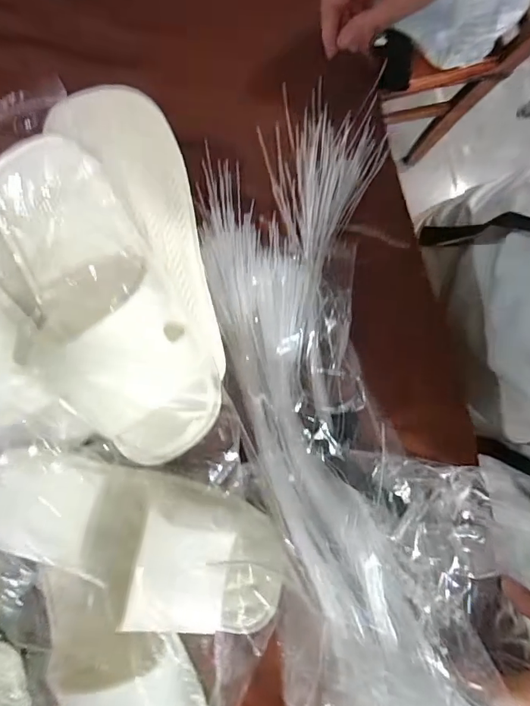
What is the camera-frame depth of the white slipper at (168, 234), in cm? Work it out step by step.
Edges: (53, 107), (221, 399)
Actual size parallel to the image plane ≈ 28.1 cm
Size in pixels = √((221 − 53)² + (399 − 107)²) = 337 px
Focal length ≈ 440 px
Distance from the camera = focal length × actual size ÷ size in pixels = 440 × 28.1 ÷ 337 = 36.7 cm
